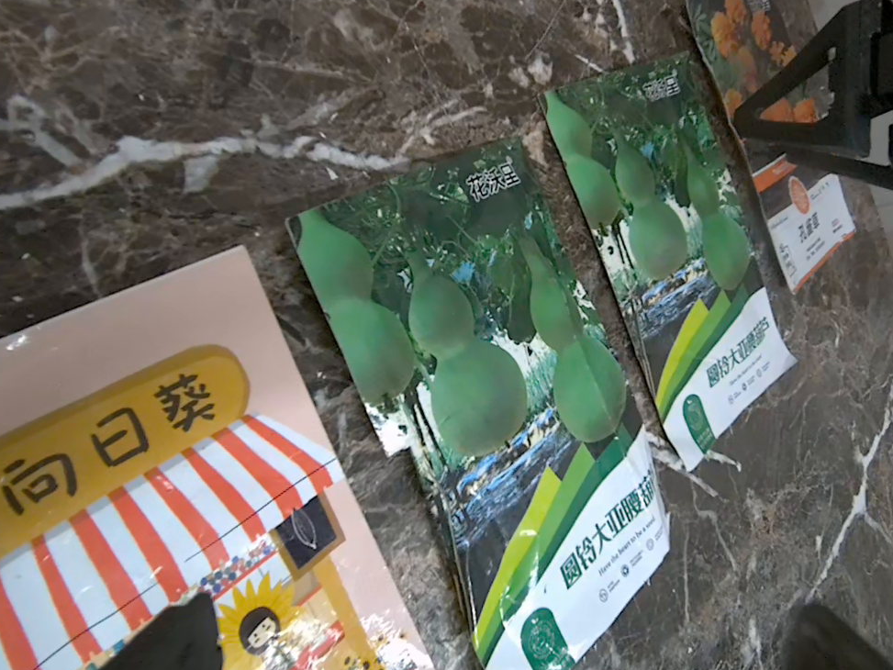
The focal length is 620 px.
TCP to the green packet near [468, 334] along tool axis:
13 cm
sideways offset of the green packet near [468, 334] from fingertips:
1 cm left
